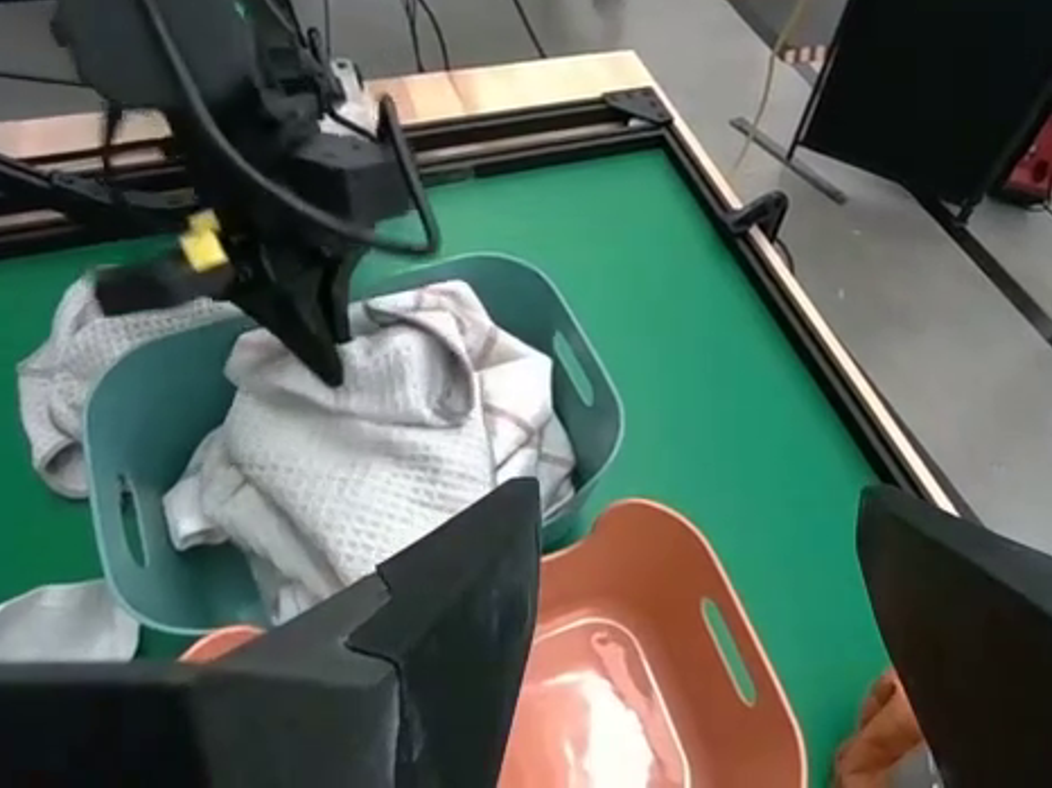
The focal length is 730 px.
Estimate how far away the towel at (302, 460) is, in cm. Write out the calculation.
Physical span: about 24.7 cm
Opposite edges: (168, 516), (550, 359)
Span in pixels = sqrt((550 - 168)^2 + (516 - 359)^2) = 413 px
Distance from the camera = focal length * physical span / span in pixels = 730 * 24.7 / 413 = 43.7 cm
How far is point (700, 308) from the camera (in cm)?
66.7
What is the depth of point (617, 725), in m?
0.452
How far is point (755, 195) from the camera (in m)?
2.165
